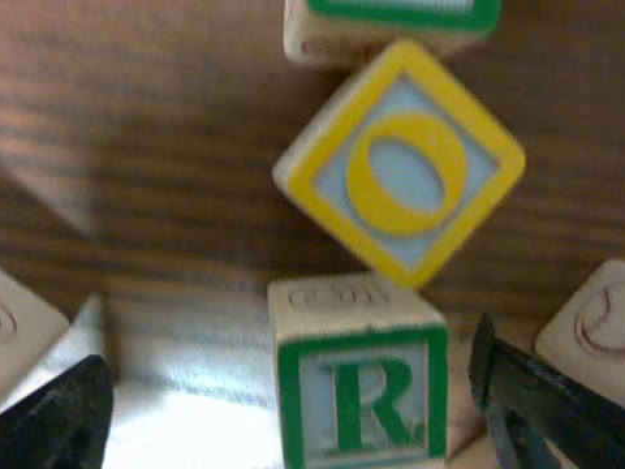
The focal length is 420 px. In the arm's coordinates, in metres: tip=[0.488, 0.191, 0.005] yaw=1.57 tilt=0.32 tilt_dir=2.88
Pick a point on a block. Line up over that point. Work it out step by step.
Block: at (358, 330)
Spot straight below the gripper: (282, 388)
Error right in the picture ≈ 0.011 m
Error up in the picture ≈ 0.021 m
Picture right, in the arm's axes = (cos(yaw), sin(yaw)) = (cos(1.57), sin(1.57)) = (0.001, 1.000)
Picture up, in the arm's axes = (-sin(yaw), cos(yaw)) = (-1.000, 0.001)
Move = error right × picture right + error up × picture up = 0.011 × (0.001, 1.000) + 0.021 × (-1.000, 0.001) = (-0.021, 0.011) m
Goal = tip + move = (0.488, 0.191) + (-0.021, 0.011) = (0.467, 0.202) m
Length of the move = √((-0.021)² + 0.011²) = 0.024 m
Already lined up (within 0.02 m)? 0.024 ≥ 0.02, so no
